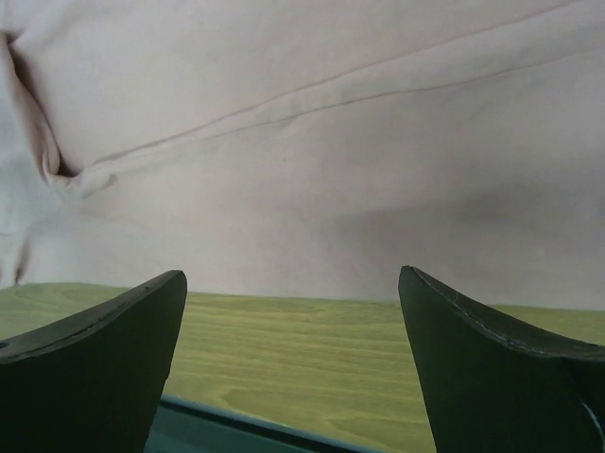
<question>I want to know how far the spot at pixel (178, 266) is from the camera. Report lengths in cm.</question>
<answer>roughly 28.5 cm</answer>
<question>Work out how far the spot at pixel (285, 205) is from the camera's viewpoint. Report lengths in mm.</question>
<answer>roughly 219 mm</answer>
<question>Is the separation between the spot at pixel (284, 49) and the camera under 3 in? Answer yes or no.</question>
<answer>no</answer>
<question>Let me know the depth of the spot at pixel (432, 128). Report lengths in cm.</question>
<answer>roughly 16.8 cm</answer>
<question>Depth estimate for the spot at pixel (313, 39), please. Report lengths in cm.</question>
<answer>roughly 17.8 cm</answer>
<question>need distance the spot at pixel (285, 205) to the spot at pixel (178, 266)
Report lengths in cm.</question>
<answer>roughly 11.6 cm</answer>
